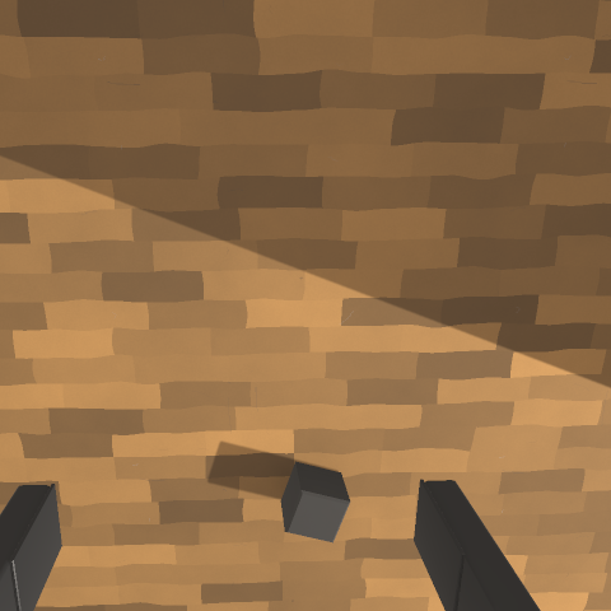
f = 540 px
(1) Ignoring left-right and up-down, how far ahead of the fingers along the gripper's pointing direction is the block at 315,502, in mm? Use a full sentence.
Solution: Ignoring sideways offset, the block at 315,502 is ahead of the fingertips along the tool axis by 118 millimetres.
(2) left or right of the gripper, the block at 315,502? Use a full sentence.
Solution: To center on the block at 315,502, the arm must translate right.
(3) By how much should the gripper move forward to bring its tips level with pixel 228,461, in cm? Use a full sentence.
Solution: The fingertips would come level with pixel 228,461 after a forward move of 14.3 centimetres.
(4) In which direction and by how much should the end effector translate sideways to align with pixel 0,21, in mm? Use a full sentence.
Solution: Lining my fingers up with pixel 0,21 takes a sideways move of 92 millimetres left.
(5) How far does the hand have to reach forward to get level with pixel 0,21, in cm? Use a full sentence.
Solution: Looking down the gripper's axis, the fingertips are behind pixel 0,21 by 13.6 centimetres.
